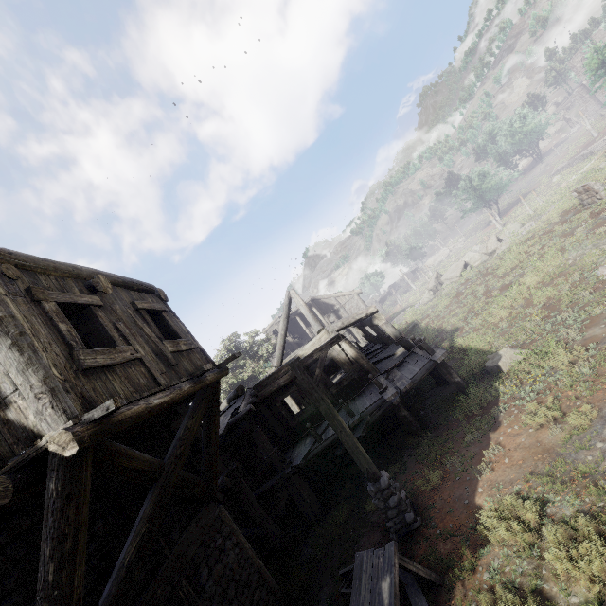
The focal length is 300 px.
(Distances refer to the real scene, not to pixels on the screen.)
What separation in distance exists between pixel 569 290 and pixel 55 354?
15.5m

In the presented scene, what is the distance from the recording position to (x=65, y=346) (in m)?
4.26

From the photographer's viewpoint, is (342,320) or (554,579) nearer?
(554,579)

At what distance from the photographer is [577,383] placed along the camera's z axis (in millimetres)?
7188

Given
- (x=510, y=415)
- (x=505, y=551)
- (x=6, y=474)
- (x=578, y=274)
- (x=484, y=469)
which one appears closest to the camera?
(x=6, y=474)

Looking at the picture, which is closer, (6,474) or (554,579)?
(6,474)

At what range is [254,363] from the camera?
29.3m

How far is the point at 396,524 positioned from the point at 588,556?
3.87 m

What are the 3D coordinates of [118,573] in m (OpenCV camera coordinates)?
(-2.65, 3.90, 4.37)

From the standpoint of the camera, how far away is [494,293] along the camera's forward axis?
57.3ft

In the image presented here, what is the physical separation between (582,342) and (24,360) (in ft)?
40.1

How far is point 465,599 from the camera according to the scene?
4906 mm

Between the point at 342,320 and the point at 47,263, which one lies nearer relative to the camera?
the point at 47,263

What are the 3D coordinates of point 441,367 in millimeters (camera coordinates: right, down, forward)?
(5022, 2348, 10969)

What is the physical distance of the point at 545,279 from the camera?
543 inches

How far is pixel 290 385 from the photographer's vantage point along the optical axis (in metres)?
13.8

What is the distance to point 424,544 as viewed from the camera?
6477 mm

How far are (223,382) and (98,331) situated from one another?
24186 mm

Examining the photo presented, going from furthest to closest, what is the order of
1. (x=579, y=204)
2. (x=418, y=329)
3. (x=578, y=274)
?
(x=418, y=329) → (x=579, y=204) → (x=578, y=274)

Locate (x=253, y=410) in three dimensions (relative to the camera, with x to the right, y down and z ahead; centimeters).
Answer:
(-188, 406, 1145)

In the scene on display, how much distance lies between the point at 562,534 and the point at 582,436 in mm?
2266

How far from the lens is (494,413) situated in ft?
27.8

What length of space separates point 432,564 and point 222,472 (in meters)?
6.41
